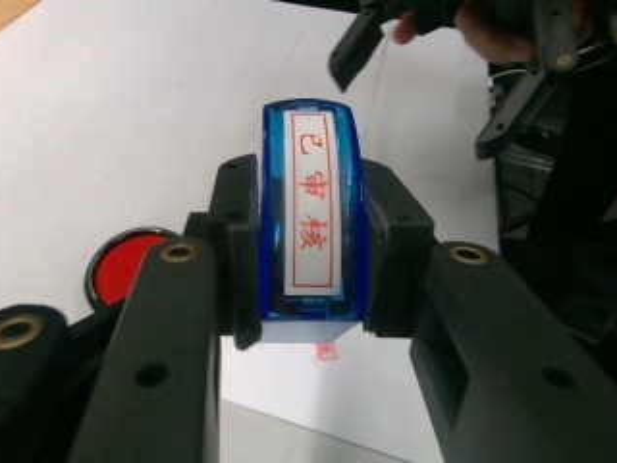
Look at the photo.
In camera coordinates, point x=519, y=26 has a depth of 0.210 m.
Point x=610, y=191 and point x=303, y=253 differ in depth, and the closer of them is point x=303, y=253.
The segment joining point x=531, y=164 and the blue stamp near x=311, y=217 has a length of 1.362 m.
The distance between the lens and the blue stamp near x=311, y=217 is 0.097 m.
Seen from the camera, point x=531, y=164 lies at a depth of 1.280 m.
